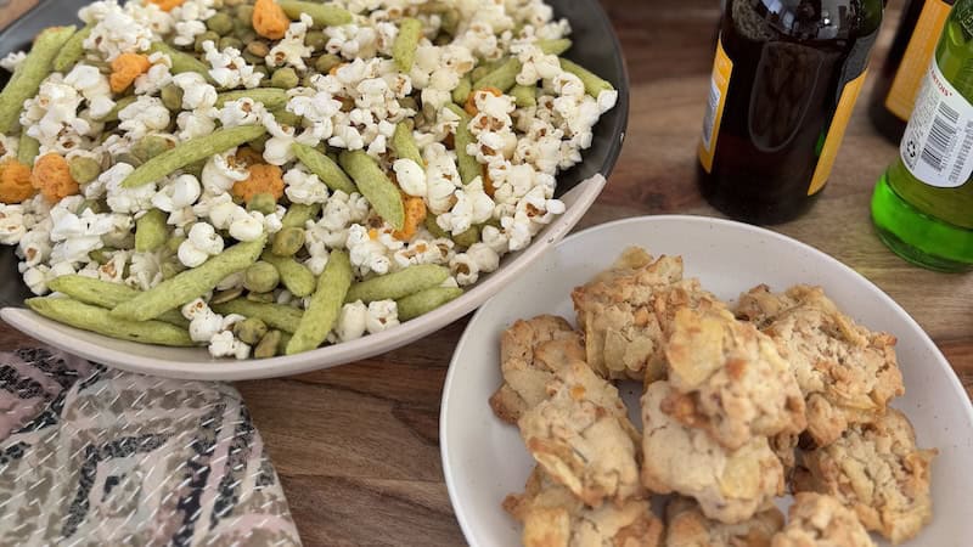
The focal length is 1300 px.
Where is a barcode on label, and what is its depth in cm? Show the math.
Pixel: (710, 113)
Opposite edges: (706, 148), (715, 80)
Apparent size = sqrt((715 - 706)^2 + (148 - 80)^2) = 69 px
Actual size ≈ 3.0 cm
Depth = focal length * actual size / apparent size = 1300 * 3.0 / 69 = 56.5 cm
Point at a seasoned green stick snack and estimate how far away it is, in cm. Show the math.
Pixel: (108, 322)
Opposite edges: (24, 302), (193, 344)
Apparent size = sqrt((193 - 24)^2 + (344 - 302)^2) = 174 px
Actual size ≈ 6.7 cm
Depth = focal length * actual size / apparent size = 1300 * 6.7 / 174 = 50.1 cm
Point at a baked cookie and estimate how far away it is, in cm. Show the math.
Pixel: (827, 357)
Opposite edges: (763, 286), (878, 416)
Apparent size = sqrt((878 - 763)^2 + (416 - 286)^2) = 174 px
Actual size ≈ 6.6 cm
Depth = focal length * actual size / apparent size = 1300 * 6.6 / 174 = 49.3 cm
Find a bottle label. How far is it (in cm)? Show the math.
Pixel: (715, 106)
Opposite edges: (707, 172), (721, 39)
Apparent size = sqrt((721 - 707)^2 + (172 - 39)^2) = 134 px
Actual size ≈ 5.7 cm
Depth = focal length * actual size / apparent size = 1300 * 5.7 / 134 = 55.3 cm
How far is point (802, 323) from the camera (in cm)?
49.7
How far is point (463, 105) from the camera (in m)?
0.551
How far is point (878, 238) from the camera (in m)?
0.593
